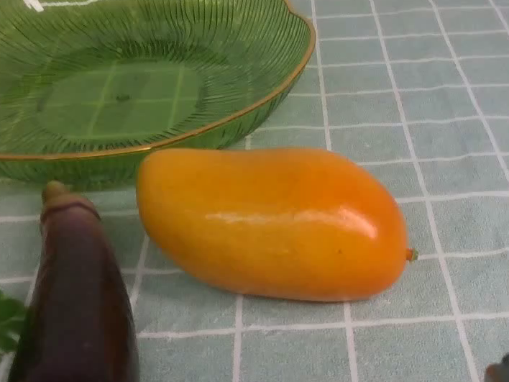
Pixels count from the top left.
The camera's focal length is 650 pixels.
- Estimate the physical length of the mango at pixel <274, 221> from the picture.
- 4.3 in
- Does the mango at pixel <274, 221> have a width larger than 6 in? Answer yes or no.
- no
